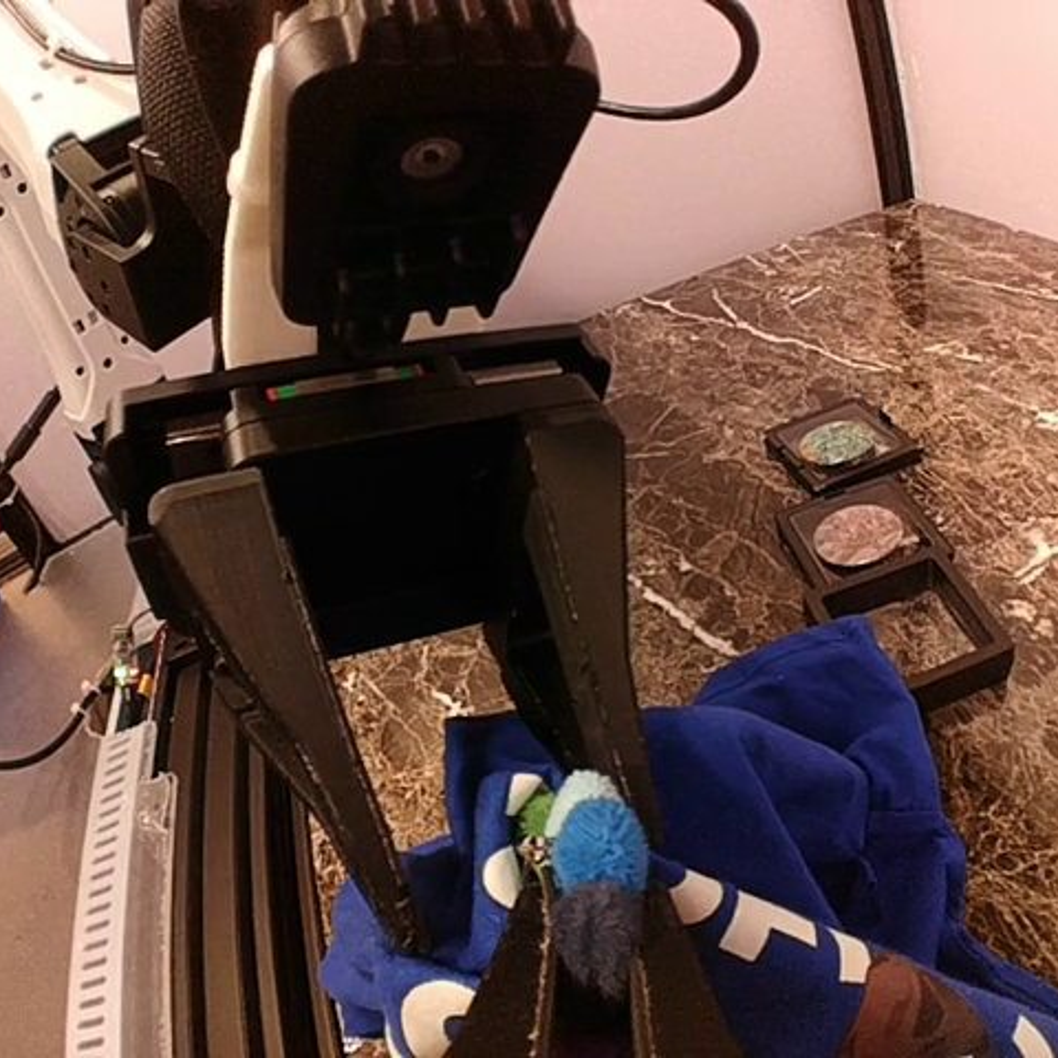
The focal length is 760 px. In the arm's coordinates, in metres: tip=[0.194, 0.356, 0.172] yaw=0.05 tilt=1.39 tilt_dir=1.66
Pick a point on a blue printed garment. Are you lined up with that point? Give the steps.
Blue printed garment: at (860, 887)
Spot straight below the gripper: (595, 911)
Gap right in the image: about 0.055 m
Gap up in the image: about 0.062 m
Image right, in the arm's axes = (cos(yaw), sin(yaw)) = (cos(0.05), sin(0.05)) = (0.999, 0.050)
Image up, in the arm's axes = (-sin(yaw), cos(yaw)) = (-0.050, 0.999)
Move = gap right * image right + gap up * image up = 0.055 * (0.999, 0.050) + 0.062 * (-0.050, 0.999) = (0.052, 0.065) m
Target = tip + move = (0.194, 0.356) + (0.052, 0.065) = (0.246, 0.421) m
Length of the move = sqrt(0.052^2 + 0.065^2) = 0.083 m
Lined up (within 0.02 m)? 0.083 >= 0.02, so no
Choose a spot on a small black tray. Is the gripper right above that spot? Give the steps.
Small black tray: at (900, 452)
Spot straight below the gripper: (595, 911)
Gap right in the image: about 0.140 m
Gap up in the image: about 0.297 m
Image right, in the arm's axes = (cos(yaw), sin(yaw)) = (cos(0.05), sin(0.05)) = (0.999, 0.050)
Image up, in the arm's axes = (-sin(yaw), cos(yaw)) = (-0.050, 0.999)
Move = gap right * image right + gap up * image up = 0.140 * (0.999, 0.050) + 0.297 * (-0.050, 0.999) = (0.125, 0.304) m
Target = tip + move = (0.194, 0.356) + (0.125, 0.304) = (0.319, 0.660) m
Length of the move = sqrt(0.125^2 + 0.304^2) = 0.329 m
Lined up (within 0.02 m)? 0.329 >= 0.02, so no
